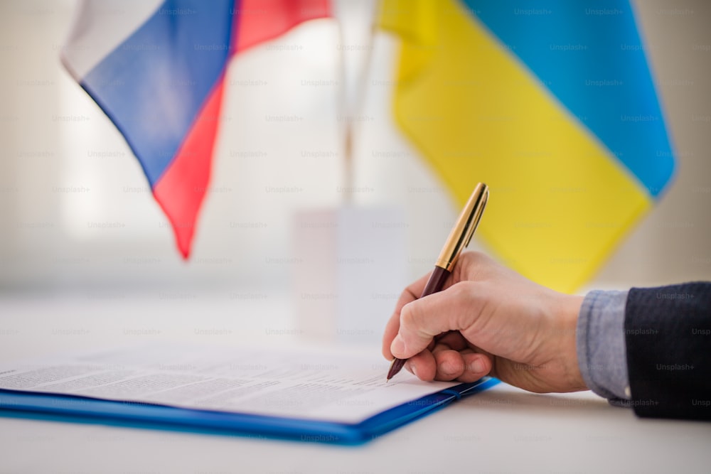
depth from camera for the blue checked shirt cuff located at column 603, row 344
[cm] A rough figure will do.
~56 cm

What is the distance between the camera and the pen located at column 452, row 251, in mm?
~626 mm

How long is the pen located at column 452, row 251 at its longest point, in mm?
~143 mm

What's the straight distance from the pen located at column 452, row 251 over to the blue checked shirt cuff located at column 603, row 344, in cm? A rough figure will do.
~12 cm

